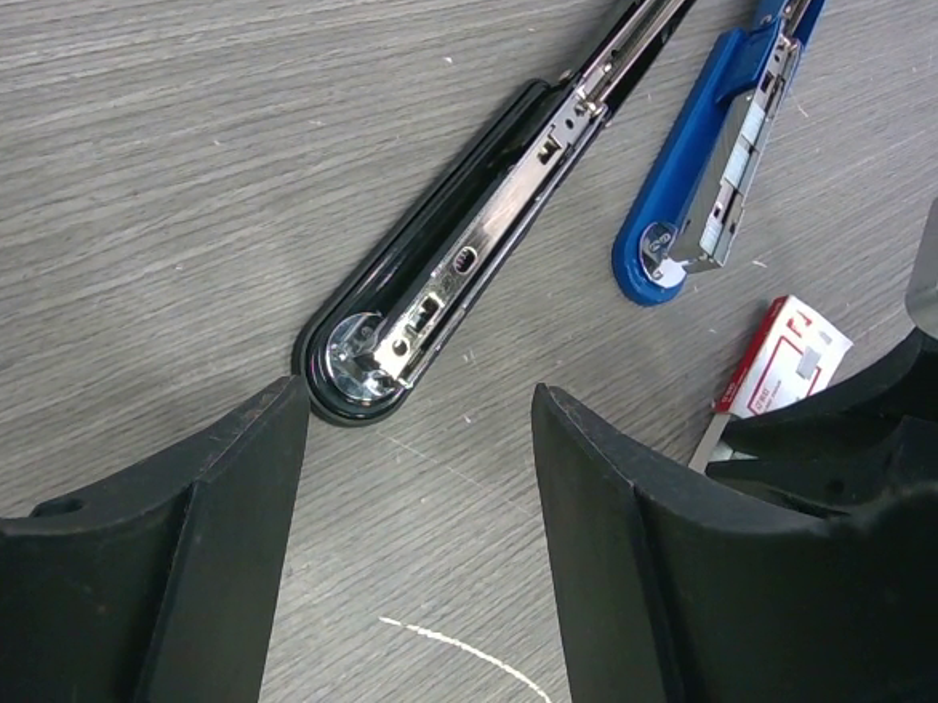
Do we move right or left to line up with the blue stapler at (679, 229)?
right

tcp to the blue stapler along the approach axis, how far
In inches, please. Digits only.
4.4

